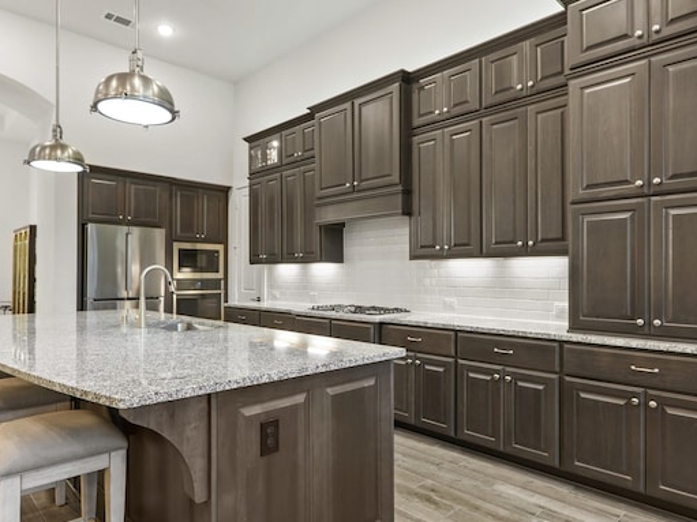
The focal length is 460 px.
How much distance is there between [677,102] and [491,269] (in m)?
1.62

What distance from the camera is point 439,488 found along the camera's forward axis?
273 centimetres

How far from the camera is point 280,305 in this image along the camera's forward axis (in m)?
5.20

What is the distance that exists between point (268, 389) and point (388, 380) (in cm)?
66

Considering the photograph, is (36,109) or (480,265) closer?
(480,265)

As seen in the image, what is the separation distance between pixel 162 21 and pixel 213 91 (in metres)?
1.55

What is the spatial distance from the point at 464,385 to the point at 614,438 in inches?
36.4

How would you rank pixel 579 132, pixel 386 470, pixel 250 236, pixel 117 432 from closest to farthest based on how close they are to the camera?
1. pixel 117 432
2. pixel 386 470
3. pixel 579 132
4. pixel 250 236

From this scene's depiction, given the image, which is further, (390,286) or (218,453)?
(390,286)

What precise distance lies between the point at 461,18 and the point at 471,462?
3.52 metres

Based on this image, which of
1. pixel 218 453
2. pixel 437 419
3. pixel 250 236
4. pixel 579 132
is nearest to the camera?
pixel 218 453

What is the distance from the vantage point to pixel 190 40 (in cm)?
532

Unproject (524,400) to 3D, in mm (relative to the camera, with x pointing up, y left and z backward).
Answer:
(-881, -1104, -2962)

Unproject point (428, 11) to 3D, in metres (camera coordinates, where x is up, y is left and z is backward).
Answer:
(2.25, -0.72, -4.23)

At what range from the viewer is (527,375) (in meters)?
2.95

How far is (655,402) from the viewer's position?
2.46 meters

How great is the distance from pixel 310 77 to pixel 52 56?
9.34ft

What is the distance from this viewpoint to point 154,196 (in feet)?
18.6

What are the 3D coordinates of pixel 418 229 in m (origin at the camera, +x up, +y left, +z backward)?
(0.26, -0.57, -3.89)

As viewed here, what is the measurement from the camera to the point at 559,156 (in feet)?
10.1

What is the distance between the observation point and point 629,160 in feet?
8.70

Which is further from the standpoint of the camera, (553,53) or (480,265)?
(480,265)

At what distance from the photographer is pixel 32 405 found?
89.0 inches
